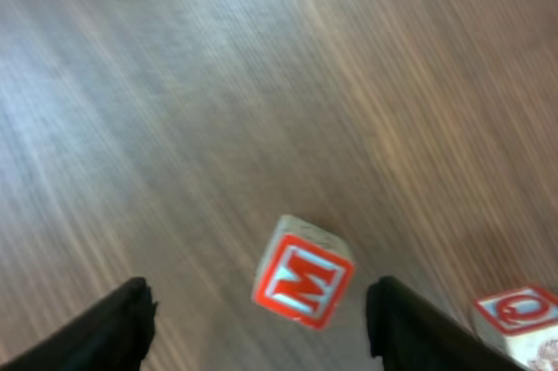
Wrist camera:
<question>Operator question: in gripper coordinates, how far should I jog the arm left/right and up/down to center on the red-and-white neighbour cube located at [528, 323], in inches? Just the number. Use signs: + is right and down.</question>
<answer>(+4.0, +1.7)</answer>
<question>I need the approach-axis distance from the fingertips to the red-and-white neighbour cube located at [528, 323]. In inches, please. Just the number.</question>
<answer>1.1</answer>
